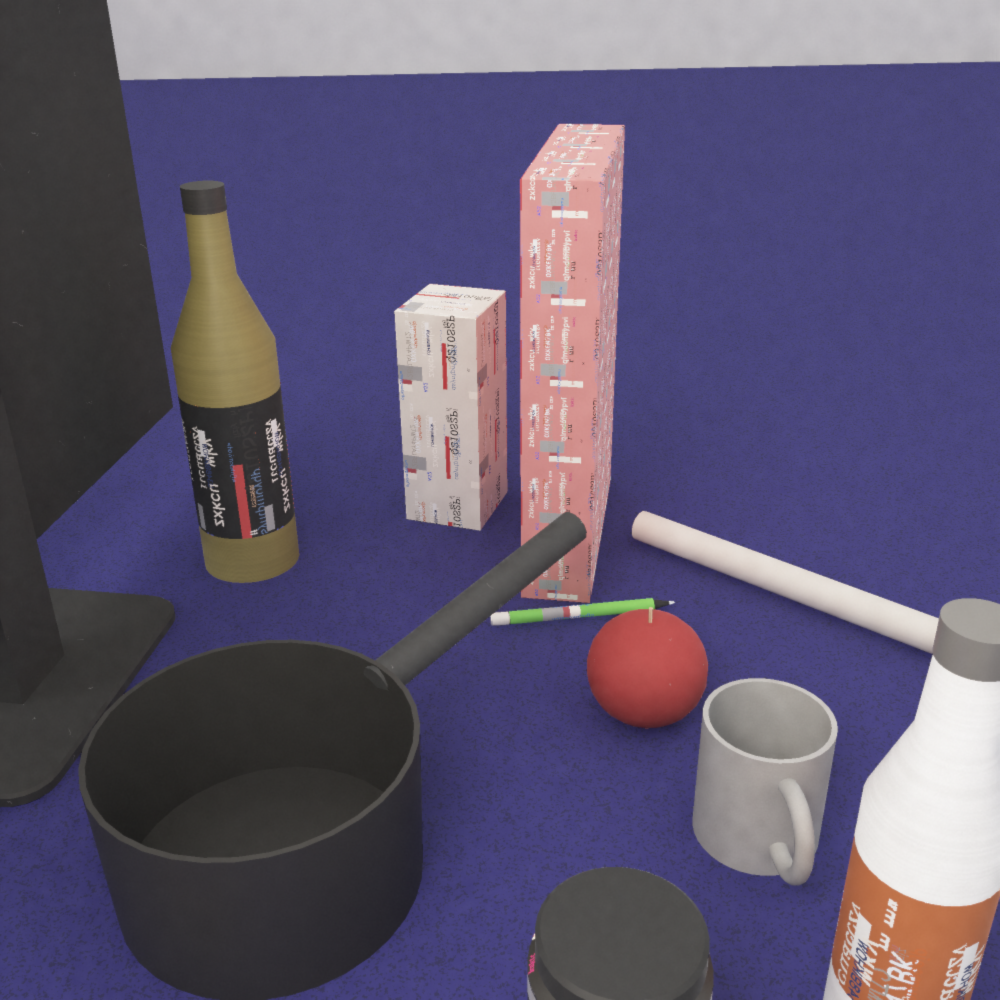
- the box located at (569, 342) minus the bottle located at (929, 832) depth (millimeters): 315
- the mug located at (762, 788) depth (from camera) (millimeters): 571
- closer: the pot located at (272, 786) or the spot at (159, 638): pot located at (272, 786)
- depth reading for the spot at (981, 368) (millimeters): 1258
- distance from camera to the spot at (155, 906) (millimeters): 511
- depth to the spot at (173, 235) (millimeters): 1824
